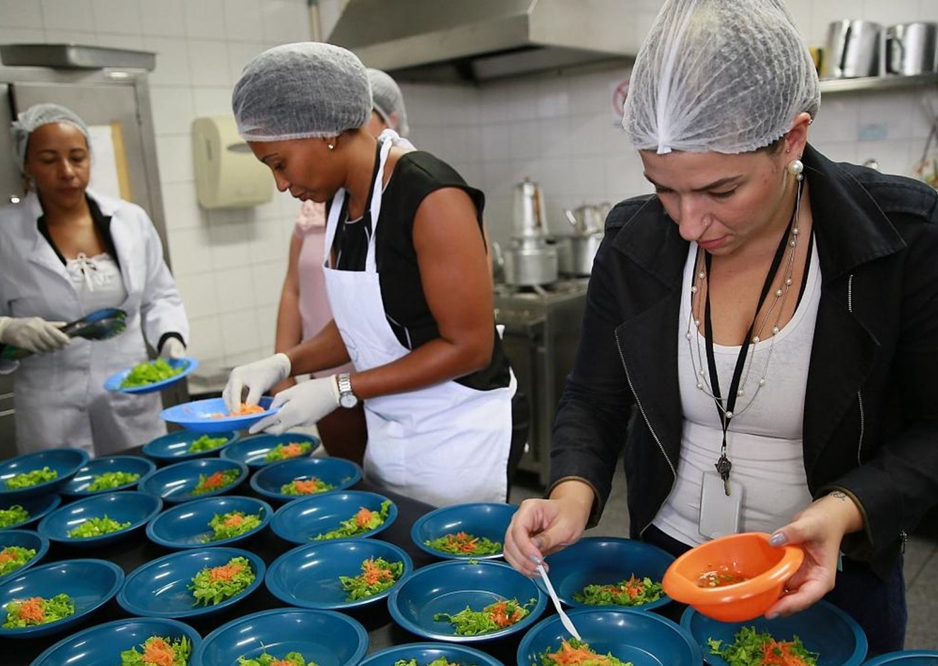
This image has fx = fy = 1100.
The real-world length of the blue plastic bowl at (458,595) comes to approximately 0.2 m.
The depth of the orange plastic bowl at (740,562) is 1.3 m.
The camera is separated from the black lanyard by 1.4 m.
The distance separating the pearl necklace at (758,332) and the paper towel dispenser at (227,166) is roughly 2.2 m.
